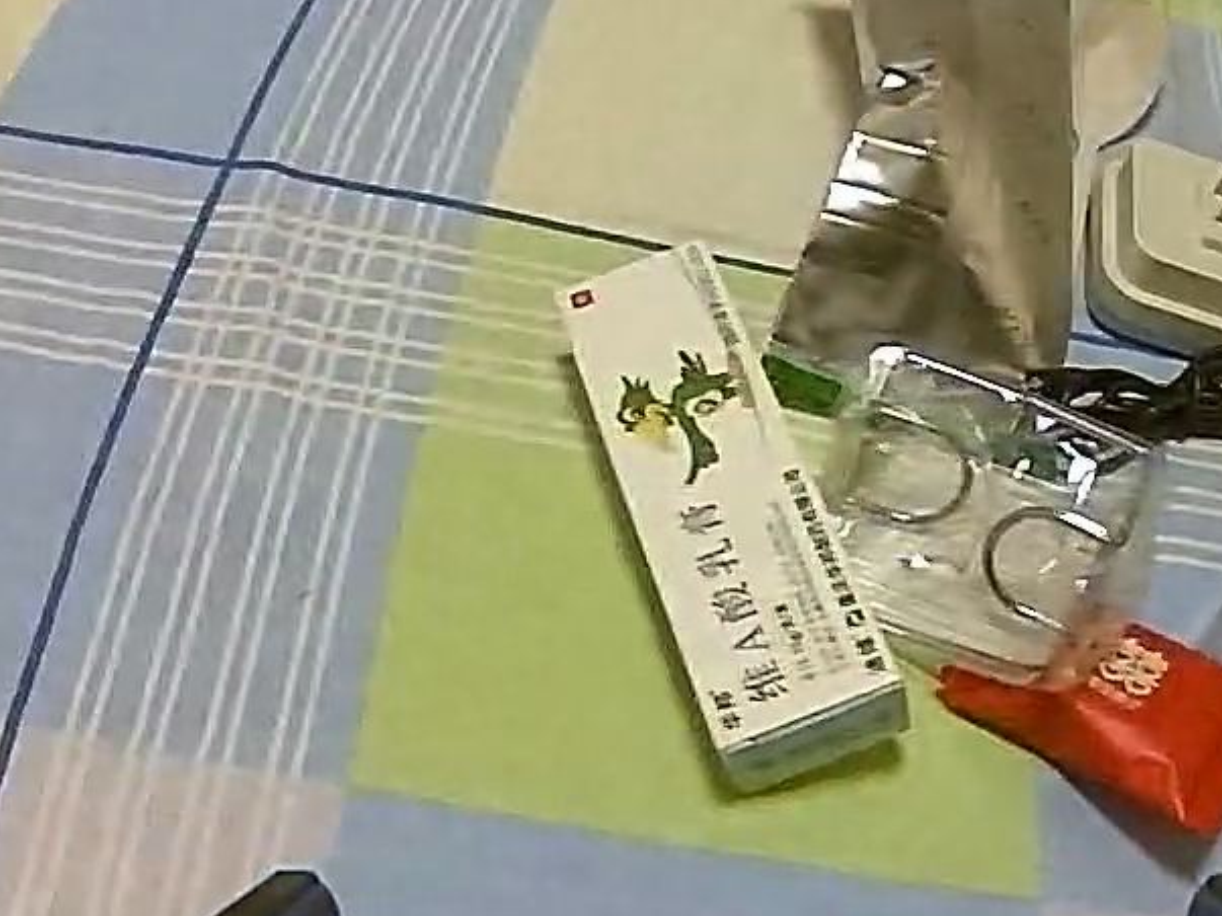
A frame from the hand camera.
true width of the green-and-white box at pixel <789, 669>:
4 centimetres
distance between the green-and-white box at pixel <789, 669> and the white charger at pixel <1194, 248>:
20 centimetres
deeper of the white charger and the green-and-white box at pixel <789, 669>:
the white charger
